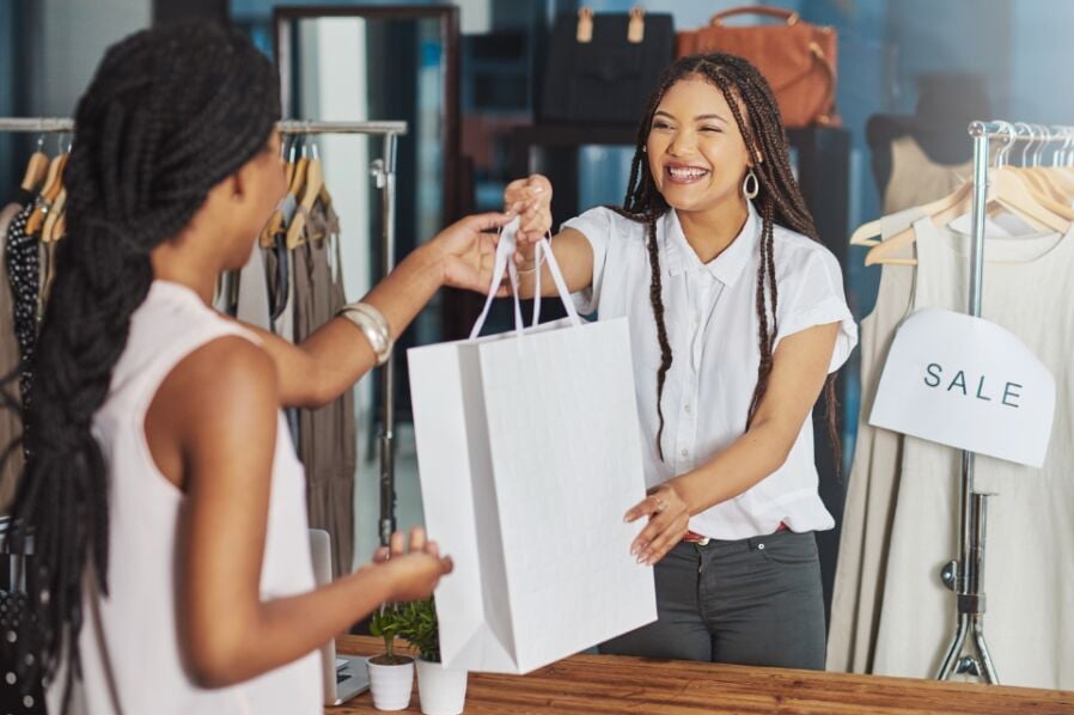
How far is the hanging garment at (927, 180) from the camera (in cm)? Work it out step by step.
Edges: (888, 177), (971, 177)
Physical span ≈ 21.7 cm
Apparent span = 971 - 888 = 83 px
Focal length ≈ 1500 px
Distance from the camera = focal length · physical span / apparent span = 1500 · 21.7 / 83 = 392.2 cm
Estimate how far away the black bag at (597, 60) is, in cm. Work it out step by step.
Edges: (542, 57), (674, 57)
Physical span ≈ 33.7 cm
Apparent span = 674 - 542 = 132 px
Distance from the camera = focal length · physical span / apparent span = 1500 · 33.7 / 132 = 383.0 cm
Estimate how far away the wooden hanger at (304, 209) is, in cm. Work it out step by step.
Edges: (318, 158), (290, 250)
Physical span ≈ 22.8 cm
Apparent span = √((318 - 290)² + (250 - 158)²) = 96 px
Distance from the camera = focal length · physical span / apparent span = 1500 · 22.8 / 96 = 356.2 cm
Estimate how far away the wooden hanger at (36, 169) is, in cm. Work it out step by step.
Edges: (42, 151), (28, 192)
Physical span ≈ 10.1 cm
Apparent span = √((42 - 28)² + (192 - 151)²) = 43 px
Distance from the camera = focal length · physical span / apparent span = 1500 · 10.1 / 43 = 352.3 cm
